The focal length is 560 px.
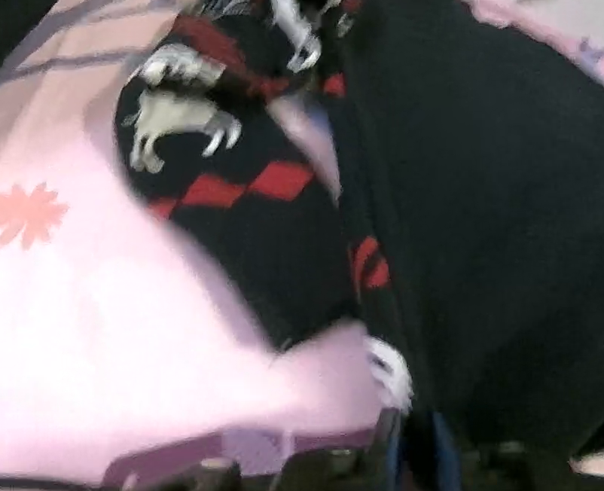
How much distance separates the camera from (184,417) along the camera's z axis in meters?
0.171

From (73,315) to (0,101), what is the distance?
12.6 centimetres

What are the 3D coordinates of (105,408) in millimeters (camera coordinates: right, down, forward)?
(-63, 49, 164)

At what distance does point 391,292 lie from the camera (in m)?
0.196

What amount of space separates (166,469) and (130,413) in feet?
0.069

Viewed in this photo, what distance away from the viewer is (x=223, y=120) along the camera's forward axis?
0.251 m

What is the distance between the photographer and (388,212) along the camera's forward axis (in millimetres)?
236

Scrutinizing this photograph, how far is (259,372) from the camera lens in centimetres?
19.0

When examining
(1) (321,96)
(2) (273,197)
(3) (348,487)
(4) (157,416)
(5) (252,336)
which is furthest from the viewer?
(1) (321,96)

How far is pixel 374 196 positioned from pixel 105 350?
0.419 feet

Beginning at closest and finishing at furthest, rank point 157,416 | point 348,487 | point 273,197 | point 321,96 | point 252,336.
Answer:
point 348,487, point 157,416, point 252,336, point 273,197, point 321,96

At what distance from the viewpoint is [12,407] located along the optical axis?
153 millimetres

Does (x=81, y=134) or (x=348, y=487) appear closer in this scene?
(x=348, y=487)

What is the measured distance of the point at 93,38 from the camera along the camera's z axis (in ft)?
0.957

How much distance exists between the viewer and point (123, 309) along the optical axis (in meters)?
0.190

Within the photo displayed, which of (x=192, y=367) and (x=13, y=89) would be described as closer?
(x=192, y=367)

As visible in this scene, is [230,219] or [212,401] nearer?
[212,401]

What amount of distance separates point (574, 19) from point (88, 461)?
2.115 feet

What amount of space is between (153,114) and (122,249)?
60mm

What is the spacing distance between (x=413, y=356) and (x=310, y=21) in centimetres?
22.1

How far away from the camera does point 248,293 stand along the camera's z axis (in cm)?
20.2

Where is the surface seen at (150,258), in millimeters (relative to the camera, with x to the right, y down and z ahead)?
(-58, 4, 208)

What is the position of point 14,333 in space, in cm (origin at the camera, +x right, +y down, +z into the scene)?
(-9.8, 2.6, 17.0)
